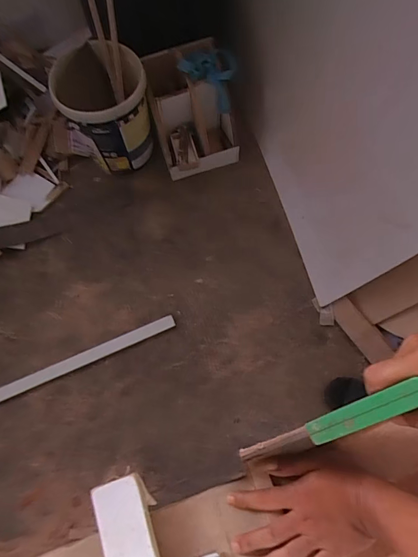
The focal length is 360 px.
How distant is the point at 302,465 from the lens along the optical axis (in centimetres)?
42.8

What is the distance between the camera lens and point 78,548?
1.442 ft

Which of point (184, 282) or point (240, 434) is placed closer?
point (240, 434)

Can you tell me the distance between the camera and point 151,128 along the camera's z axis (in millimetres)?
1275

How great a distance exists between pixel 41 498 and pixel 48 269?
0.73 meters

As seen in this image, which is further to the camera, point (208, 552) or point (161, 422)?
point (161, 422)

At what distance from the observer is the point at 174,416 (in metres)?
1.17

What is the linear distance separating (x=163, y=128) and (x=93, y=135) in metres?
0.25

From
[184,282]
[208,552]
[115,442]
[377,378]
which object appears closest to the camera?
[377,378]

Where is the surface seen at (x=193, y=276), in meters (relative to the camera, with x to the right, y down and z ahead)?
(-0.056, -0.006, 1.321)

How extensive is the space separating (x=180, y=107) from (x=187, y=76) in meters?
0.11

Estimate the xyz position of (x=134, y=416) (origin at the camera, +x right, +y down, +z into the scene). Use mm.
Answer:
(-239, 443, 1160)

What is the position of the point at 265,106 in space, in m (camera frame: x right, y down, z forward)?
(0.200, -0.612, 1.288)

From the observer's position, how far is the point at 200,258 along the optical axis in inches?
52.52

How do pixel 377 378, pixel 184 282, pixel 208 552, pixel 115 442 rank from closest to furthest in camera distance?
pixel 377 378 < pixel 208 552 < pixel 115 442 < pixel 184 282

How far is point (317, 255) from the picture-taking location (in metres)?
1.27

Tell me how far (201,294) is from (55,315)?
0.51m

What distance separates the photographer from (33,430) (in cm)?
115.2

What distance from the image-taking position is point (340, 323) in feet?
4.01

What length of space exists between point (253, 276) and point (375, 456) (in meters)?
0.88

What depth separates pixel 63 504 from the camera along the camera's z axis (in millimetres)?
1077

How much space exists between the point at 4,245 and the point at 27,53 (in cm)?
79.1

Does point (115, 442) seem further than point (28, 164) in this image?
No
